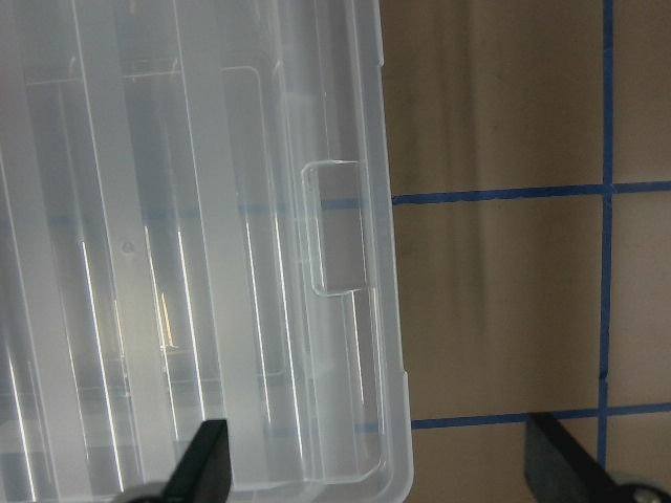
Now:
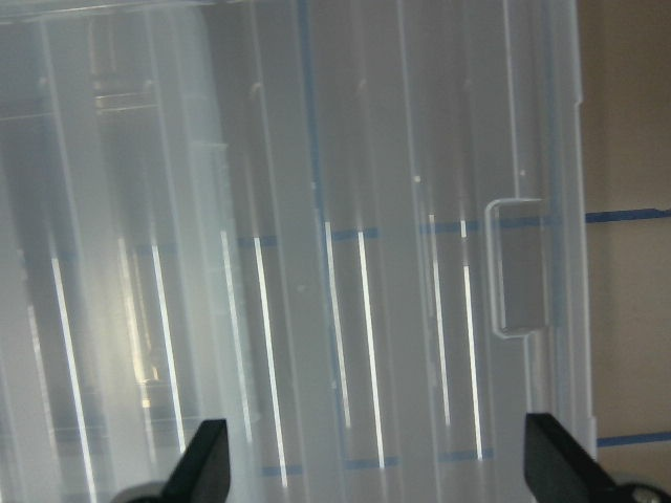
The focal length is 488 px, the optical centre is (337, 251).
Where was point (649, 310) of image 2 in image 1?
out of view
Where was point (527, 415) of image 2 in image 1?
on the gripper
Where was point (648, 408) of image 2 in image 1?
out of view
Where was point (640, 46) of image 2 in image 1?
out of view
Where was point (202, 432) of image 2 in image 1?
on the gripper
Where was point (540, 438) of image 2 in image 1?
on the gripper
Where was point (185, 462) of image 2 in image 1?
on the gripper
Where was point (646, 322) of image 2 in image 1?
out of view
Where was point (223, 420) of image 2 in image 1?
on the gripper
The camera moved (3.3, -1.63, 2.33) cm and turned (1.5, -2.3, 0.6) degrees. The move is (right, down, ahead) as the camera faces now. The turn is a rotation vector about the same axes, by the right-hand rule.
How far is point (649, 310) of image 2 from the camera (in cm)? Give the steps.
In image 1: out of view, so can't triangulate
Depth ≈ 50.0 cm
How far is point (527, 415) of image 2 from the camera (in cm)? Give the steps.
In image 1: it moves with the camera, so can't triangulate
Depth ≈ 15.1 cm
